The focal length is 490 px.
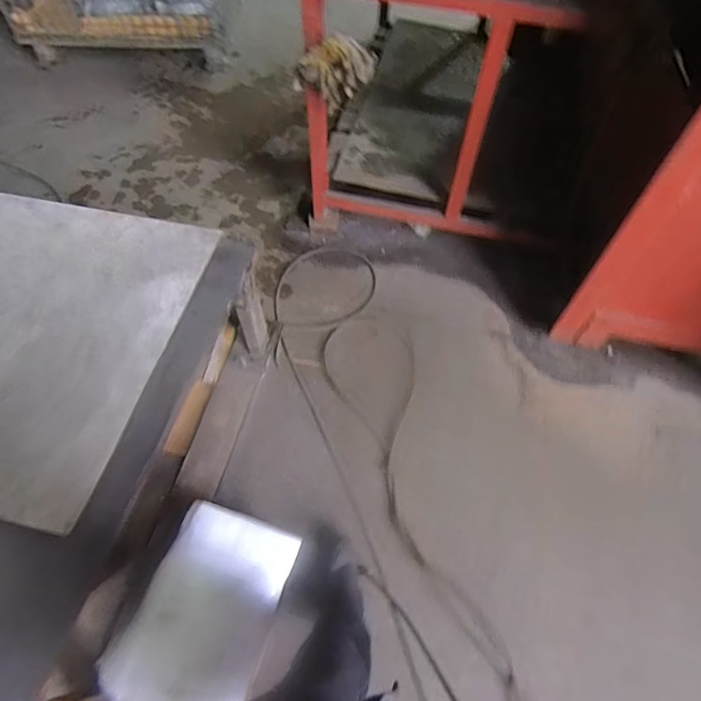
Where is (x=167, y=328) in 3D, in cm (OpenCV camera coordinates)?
(-43.3, -5.2, 115.6)

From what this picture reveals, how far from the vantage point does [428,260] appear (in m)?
1.86

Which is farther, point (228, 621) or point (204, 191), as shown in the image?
point (204, 191)

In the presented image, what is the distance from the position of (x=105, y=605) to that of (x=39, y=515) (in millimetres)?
437

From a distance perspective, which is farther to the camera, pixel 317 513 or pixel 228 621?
pixel 317 513

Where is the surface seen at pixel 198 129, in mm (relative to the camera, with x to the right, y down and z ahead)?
(-686, -995, 2198)

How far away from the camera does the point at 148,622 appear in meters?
0.90

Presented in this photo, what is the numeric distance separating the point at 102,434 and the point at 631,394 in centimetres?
146.7

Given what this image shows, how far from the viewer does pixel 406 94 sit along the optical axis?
1.98m

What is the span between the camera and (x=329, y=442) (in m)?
1.45

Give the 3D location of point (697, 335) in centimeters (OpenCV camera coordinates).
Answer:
(97.7, -4.3, 137.4)

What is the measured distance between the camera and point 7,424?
1.04 metres

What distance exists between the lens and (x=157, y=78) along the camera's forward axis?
2.43 metres

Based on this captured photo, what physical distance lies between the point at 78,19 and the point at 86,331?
1867 mm

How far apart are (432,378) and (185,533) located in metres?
0.83

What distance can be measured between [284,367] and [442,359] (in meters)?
0.50

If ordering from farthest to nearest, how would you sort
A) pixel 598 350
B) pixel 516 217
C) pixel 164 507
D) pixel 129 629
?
pixel 516 217 → pixel 598 350 → pixel 164 507 → pixel 129 629

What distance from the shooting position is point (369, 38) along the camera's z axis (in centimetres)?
226.0

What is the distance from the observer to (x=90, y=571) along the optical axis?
2.978ft

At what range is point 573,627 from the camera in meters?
1.16

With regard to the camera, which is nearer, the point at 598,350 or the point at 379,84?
the point at 598,350

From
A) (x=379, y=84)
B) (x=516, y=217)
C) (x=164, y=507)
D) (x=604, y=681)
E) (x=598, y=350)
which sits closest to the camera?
(x=604, y=681)

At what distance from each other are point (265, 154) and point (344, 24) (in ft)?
2.32
